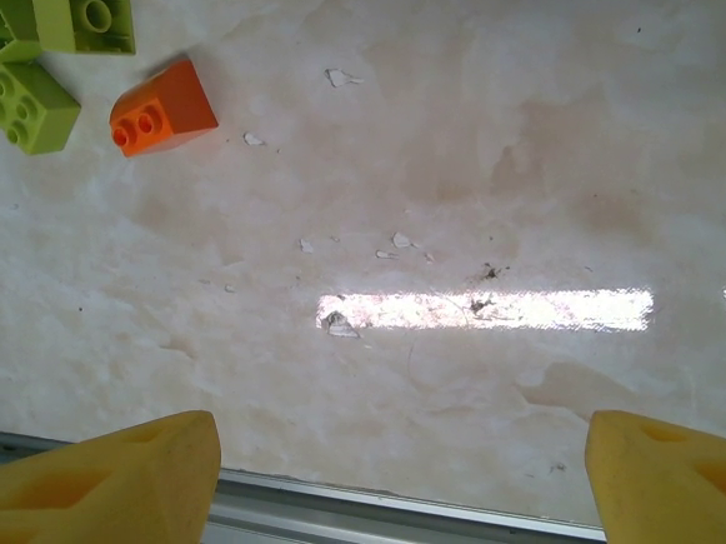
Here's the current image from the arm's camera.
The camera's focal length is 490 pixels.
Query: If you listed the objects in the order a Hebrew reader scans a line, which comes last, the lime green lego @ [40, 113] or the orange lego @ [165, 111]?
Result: the lime green lego
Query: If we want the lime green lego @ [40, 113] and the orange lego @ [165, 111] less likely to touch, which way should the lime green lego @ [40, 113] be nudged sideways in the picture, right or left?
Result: left
